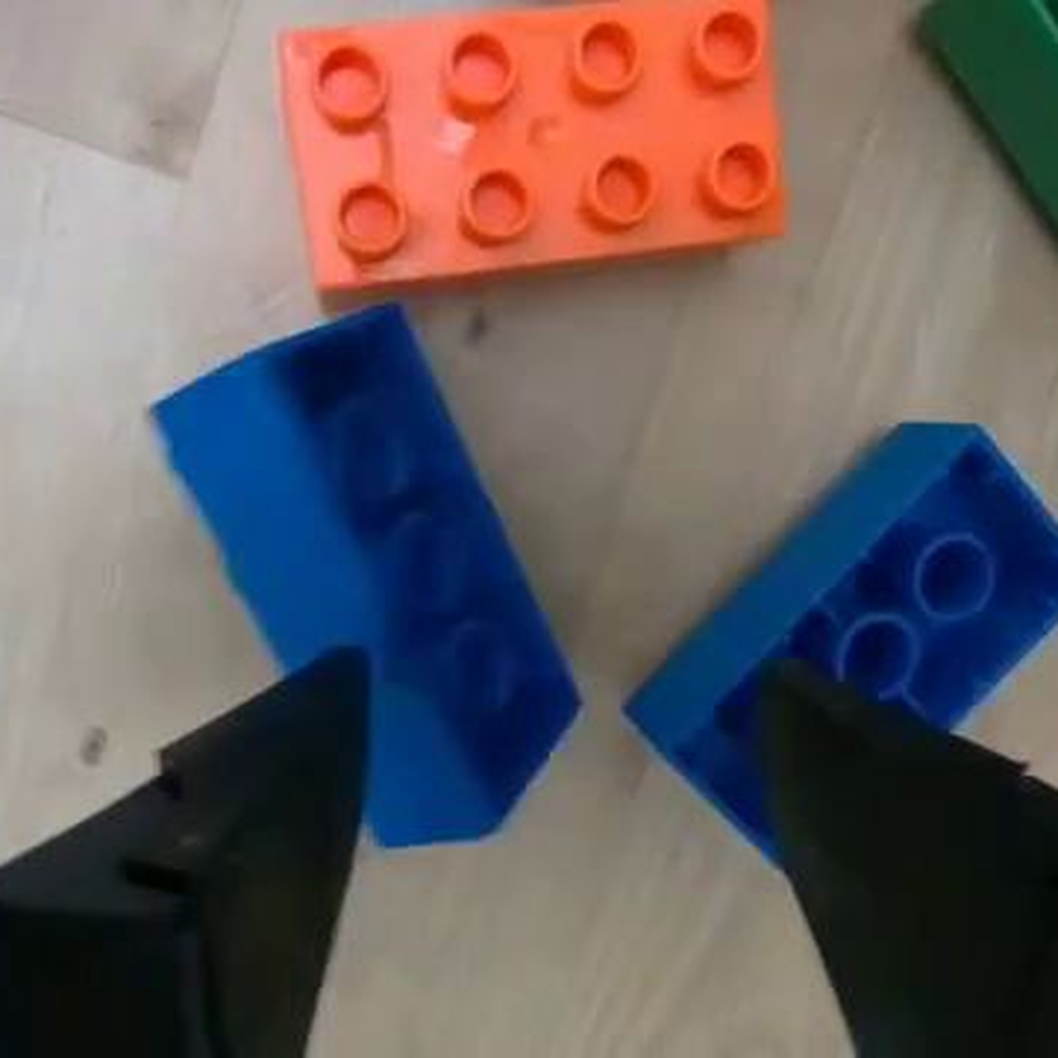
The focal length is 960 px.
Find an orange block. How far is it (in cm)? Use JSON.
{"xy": [533, 145], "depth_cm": 11.9}
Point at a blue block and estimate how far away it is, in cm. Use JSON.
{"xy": [377, 574], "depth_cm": 10.7}
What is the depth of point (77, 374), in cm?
13.3
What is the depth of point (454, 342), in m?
0.14
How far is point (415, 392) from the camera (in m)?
0.12
